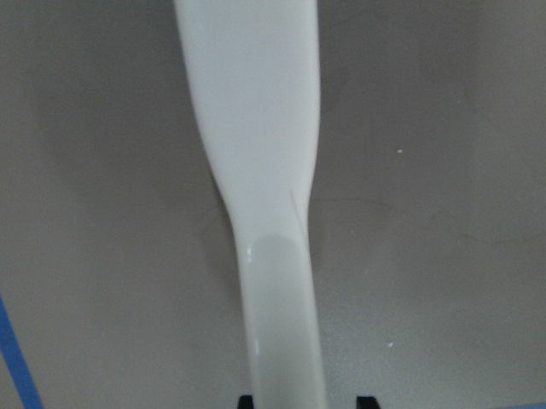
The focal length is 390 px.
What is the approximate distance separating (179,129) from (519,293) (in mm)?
187

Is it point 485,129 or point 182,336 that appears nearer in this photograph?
point 485,129

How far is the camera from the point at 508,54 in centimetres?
16.5

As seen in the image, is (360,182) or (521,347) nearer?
(360,182)

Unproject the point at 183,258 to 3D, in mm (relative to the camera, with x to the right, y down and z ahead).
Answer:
(-43, 26, 187)

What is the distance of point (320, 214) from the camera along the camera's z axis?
0.18m

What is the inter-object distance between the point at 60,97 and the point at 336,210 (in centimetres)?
12.8

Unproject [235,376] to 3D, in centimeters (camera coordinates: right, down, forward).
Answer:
(-2.0, 9.2, 21.0)

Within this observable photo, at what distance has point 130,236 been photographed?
183 millimetres

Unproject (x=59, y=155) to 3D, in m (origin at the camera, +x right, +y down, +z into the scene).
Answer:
(-0.092, -0.021, 0.170)

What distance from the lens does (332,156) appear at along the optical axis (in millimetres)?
175

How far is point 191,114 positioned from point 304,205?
6.2cm

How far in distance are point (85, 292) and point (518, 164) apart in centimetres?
21.2

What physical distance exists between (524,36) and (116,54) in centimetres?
16.8

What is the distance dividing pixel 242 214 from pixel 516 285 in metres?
0.14

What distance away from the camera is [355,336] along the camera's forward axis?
205 millimetres

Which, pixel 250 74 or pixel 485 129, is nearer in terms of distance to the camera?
pixel 250 74

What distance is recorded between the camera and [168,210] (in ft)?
0.59

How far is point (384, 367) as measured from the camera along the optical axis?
0.21m

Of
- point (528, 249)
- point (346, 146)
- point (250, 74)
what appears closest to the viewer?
point (250, 74)

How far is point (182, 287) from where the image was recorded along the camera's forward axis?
7.57 inches

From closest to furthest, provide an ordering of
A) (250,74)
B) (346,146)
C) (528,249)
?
(250,74)
(346,146)
(528,249)

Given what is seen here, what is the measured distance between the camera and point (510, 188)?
0.18 meters
